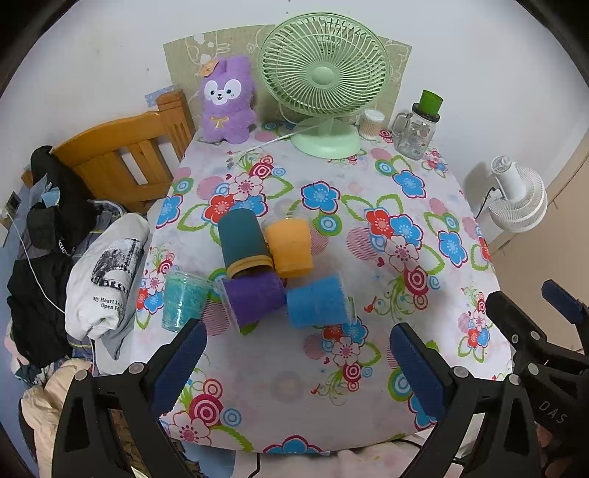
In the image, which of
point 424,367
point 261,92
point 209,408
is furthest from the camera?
point 261,92

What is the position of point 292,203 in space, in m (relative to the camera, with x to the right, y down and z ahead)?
(-0.008, -0.098, 0.414)

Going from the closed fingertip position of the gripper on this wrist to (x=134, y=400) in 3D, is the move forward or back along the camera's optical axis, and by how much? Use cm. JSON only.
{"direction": "back", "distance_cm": 8.3}

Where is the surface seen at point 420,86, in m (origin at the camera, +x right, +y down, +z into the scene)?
(0.344, -0.472, 0.422)

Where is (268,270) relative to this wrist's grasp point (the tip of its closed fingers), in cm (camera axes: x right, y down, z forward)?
(-3.8, -1.5, 17.3)

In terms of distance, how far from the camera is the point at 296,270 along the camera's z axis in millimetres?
313

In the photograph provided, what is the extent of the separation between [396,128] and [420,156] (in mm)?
100

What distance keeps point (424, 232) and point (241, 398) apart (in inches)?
17.04

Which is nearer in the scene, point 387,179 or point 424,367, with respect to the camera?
point 424,367

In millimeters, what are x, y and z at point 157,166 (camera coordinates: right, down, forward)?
(-462, -299, 602)

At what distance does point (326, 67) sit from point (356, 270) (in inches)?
13.13

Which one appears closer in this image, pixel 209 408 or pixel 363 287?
pixel 209 408

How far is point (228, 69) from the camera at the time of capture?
1.213ft

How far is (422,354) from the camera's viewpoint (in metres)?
0.08

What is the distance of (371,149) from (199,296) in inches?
20.06

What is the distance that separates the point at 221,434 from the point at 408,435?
0.923ft

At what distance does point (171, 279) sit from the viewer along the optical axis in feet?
0.90

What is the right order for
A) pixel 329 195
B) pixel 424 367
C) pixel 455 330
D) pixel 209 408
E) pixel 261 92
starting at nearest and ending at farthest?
pixel 424 367
pixel 209 408
pixel 455 330
pixel 329 195
pixel 261 92

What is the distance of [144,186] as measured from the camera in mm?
677

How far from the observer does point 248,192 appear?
42.5cm

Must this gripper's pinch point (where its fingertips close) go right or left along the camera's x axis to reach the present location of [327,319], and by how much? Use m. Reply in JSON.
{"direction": "right", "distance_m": 0.039}

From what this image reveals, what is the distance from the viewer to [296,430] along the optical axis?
0.25 meters

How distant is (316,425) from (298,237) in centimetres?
27.3

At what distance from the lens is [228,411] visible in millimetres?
253

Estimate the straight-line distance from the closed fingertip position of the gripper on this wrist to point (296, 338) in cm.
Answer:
19.6

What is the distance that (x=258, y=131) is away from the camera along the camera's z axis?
0.53 m

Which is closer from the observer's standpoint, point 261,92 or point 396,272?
point 396,272
